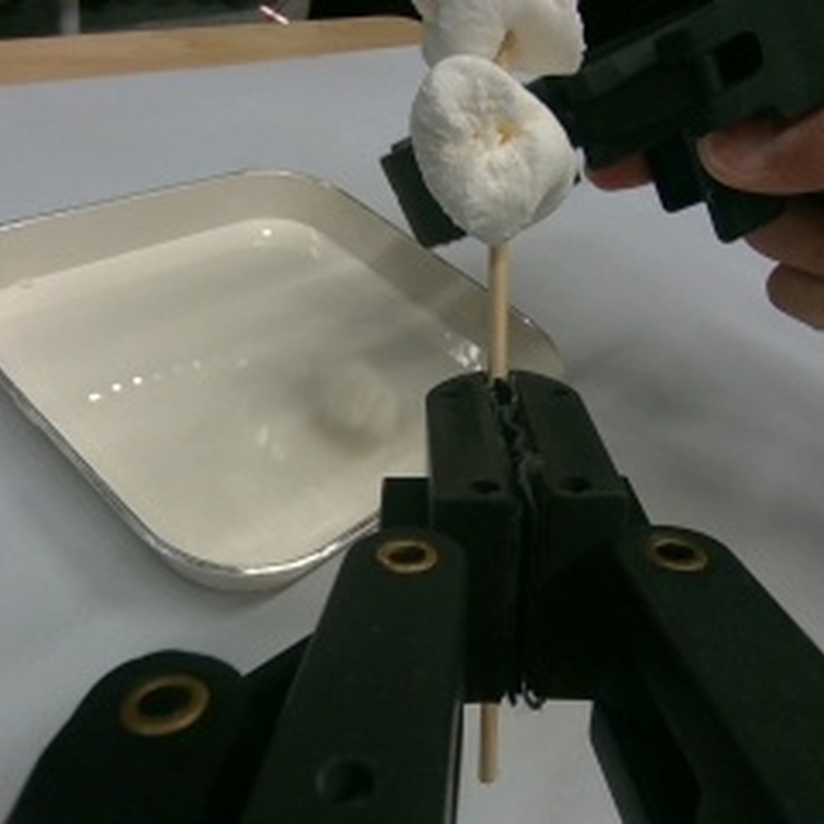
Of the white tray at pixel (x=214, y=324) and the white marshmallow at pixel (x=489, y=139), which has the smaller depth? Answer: The white marshmallow
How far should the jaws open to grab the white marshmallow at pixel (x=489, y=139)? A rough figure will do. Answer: 3 cm
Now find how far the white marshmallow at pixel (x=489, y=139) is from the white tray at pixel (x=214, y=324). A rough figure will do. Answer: 16 cm
